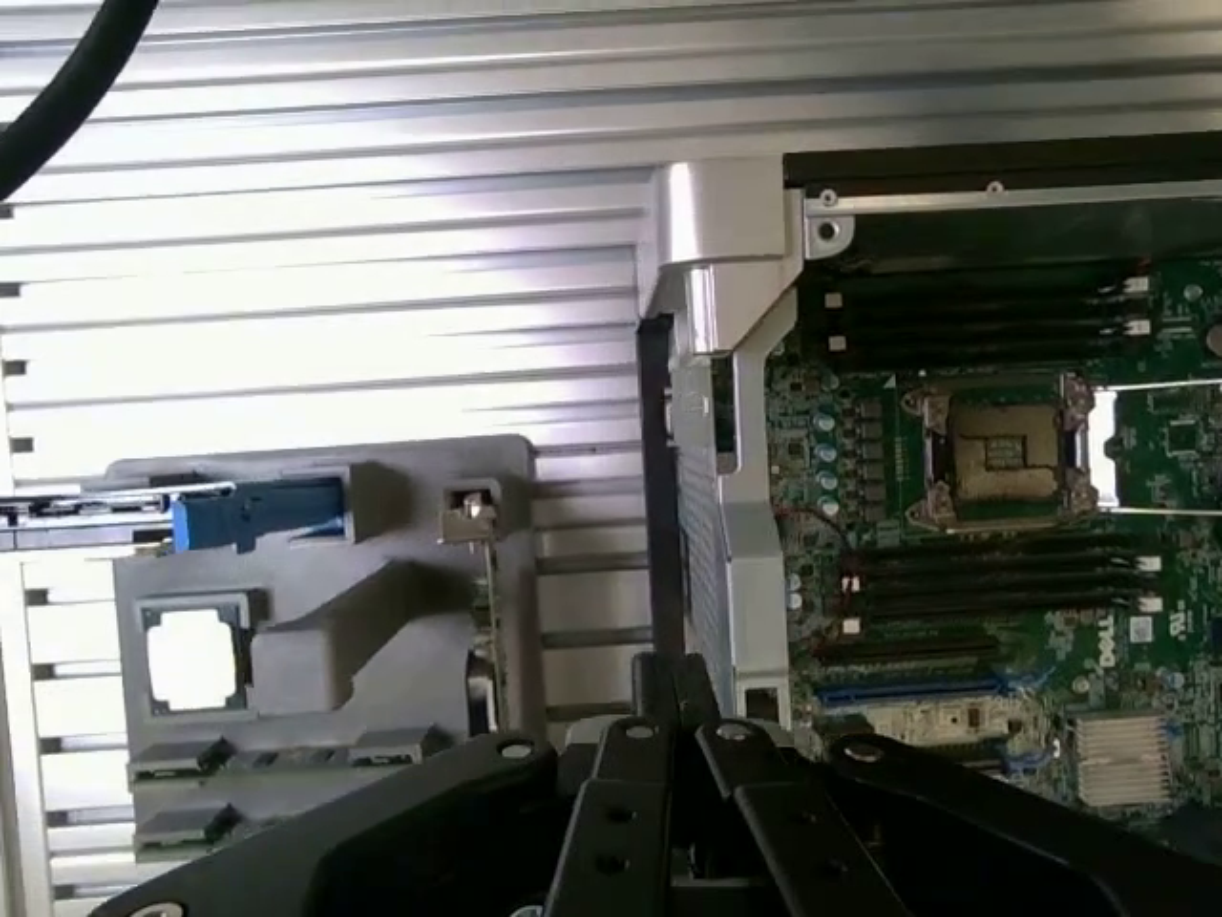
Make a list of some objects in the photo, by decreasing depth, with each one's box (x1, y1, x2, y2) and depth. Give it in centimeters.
- blue connector: [1004, 751, 1052, 774], 38.3 cm
- silver heatsink: [1075, 713, 1170, 808], 37.8 cm
- green motherboard: [768, 260, 1222, 862], 37.7 cm
- blue connector: [817, 674, 1004, 707], 37.6 cm
- small metal bracket: [439, 487, 498, 544], 33.1 cm
- blue connector: [170, 478, 346, 554], 25.4 cm
- small metal bracket: [804, 216, 855, 260], 22.4 cm

